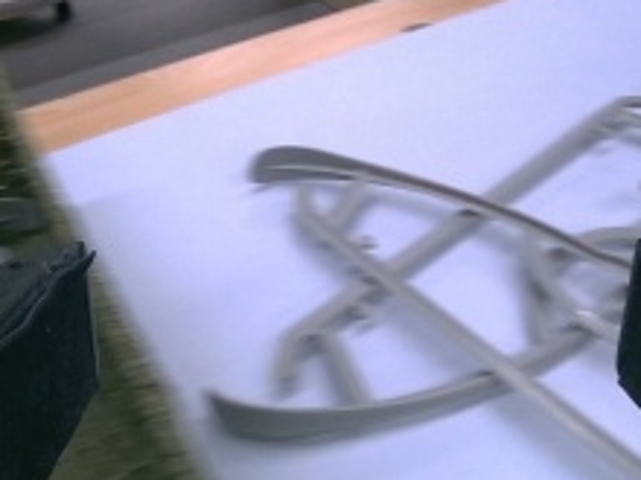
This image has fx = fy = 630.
Question: depth from camera for the spot at (479,1)
Answer in a sentence.
Answer: Judging by eye, the spot at (479,1) is 63.2 cm from the camera.

Question: In this picture, how far from the camera is the spot at (304,318)? Answer in a sentence.
Answer: In this image, the depth of the spot at (304,318) is roughly 32.5 cm.

Question: how far is it the spot at (476,373) to the spot at (304,318)
Answer in a sentence.
Answer: In the real scene, the spot at (476,373) and the spot at (304,318) are separated by 8.8 cm, point to point.

Question: Of the spot at (120,1) and the spot at (170,379), is the latter farther from the camera?
Answer: no

Question: Which is the more faraway one, the spot at (237,91) or the spot at (348,478)? Answer in a sentence.
Answer: Ranking the spot at (237,91) and the spot at (348,478) by depth, the farther comes out as the spot at (237,91).

Question: How far does the camera sit from the spot at (476,373)? Answer in a sentence.
Answer: From where the picture was taken, the spot at (476,373) is about 30.8 cm away.

Question: What distance is there between the spot at (237,91) and the spot at (479,1)? Answer in a sentence.
Answer: The spot at (479,1) lies at a distance from the spot at (237,91) of about 29.3 cm.

Question: Let me check the distance from the spot at (348,478) to the spot at (170,379). Answer in a sentence.
Answer: Going straight from the spot at (348,478) to the spot at (170,379) covers 9.8 cm.

